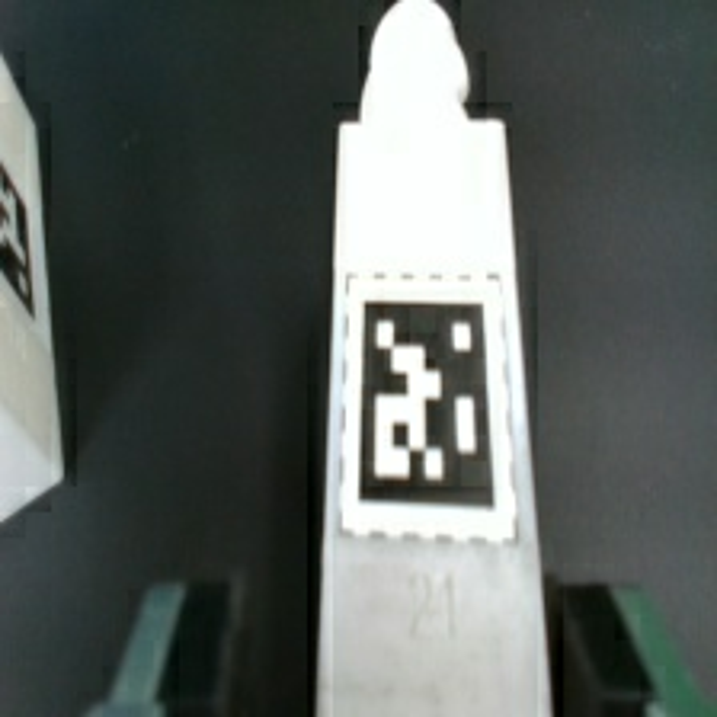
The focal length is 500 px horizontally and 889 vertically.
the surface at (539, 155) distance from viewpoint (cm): 12.9
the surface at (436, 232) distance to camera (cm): 8.5
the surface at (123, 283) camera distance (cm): 12.2
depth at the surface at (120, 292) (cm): 12.1
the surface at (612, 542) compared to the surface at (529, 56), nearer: surface at (612, 542)
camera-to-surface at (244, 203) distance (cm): 12.8
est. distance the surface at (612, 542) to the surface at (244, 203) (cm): 9.4
